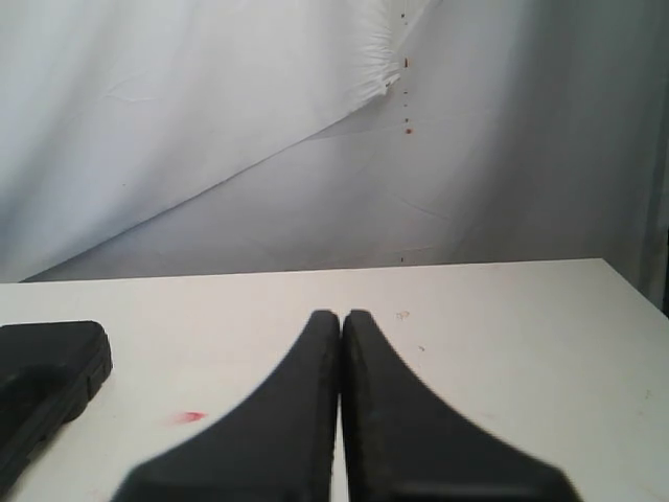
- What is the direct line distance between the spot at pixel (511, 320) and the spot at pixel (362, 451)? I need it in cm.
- Close to 55.1 centimetres.
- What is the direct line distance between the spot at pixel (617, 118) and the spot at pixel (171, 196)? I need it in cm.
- Close to 79.0 centimetres.
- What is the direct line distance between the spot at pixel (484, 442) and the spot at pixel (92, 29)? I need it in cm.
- Close to 90.0 centimetres.
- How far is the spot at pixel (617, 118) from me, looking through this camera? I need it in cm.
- 89.4 centimetres, roughly.
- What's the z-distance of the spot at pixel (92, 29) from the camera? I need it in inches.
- 31.6 inches, roughly.
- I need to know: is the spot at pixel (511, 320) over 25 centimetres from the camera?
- yes
